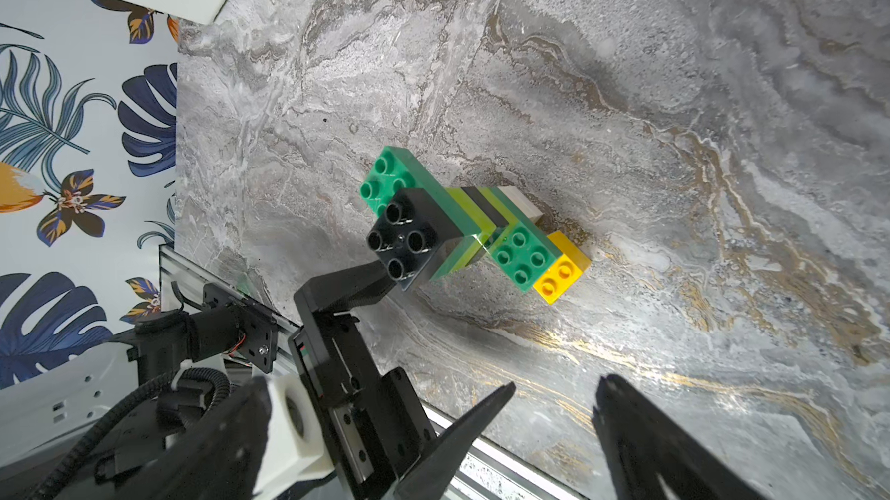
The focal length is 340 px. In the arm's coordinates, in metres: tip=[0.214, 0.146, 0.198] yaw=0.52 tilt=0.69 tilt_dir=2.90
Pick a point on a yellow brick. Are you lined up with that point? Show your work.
Yellow brick: at (568, 268)
Going straight down, the gripper lands at: (551, 290)
Gap right in the image: about 0.009 m
Gap up in the image: about 0.012 m
Image right, in the arm's axes = (cos(yaw), sin(yaw)) = (cos(0.52), sin(0.52)) = (0.868, 0.497)
Image up, in the arm's axes = (-sin(yaw), cos(yaw)) = (-0.497, 0.868)
Move = gap right * image right + gap up * image up = 0.009 * (0.868, 0.497) + 0.012 * (-0.497, 0.868) = (0.002, 0.015) m
Target = tip + move = (0.214, 0.146) + (0.002, 0.015) = (0.216, 0.161) m
Distance to move = sqrt(0.002^2 + 0.015^2) = 0.015 m
Lined up (within 0.02 m)? 0.015 < 0.02, so yes
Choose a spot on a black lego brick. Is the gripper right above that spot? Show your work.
Black lego brick: at (415, 235)
Going straight down, the gripper lands at: (551, 290)
Gap right in the image: about -0.035 m
Gap up in the image: about 0.038 m
Image right, in the arm's axes = (cos(yaw), sin(yaw)) = (cos(0.52), sin(0.52)) = (0.868, 0.497)
Image up, in the arm's axes = (-sin(yaw), cos(yaw)) = (-0.497, 0.868)
Move = gap right * image right + gap up * image up = -0.035 * (0.868, 0.497) + 0.038 * (-0.497, 0.868) = (-0.049, 0.016) m
Target = tip + move = (0.214, 0.146) + (-0.049, 0.016) = (0.165, 0.162) m
Distance to move = sqrt((-0.049)^2 + 0.016^2) = 0.052 m
Lined up (within 0.02 m)? 0.052 >= 0.02, so no
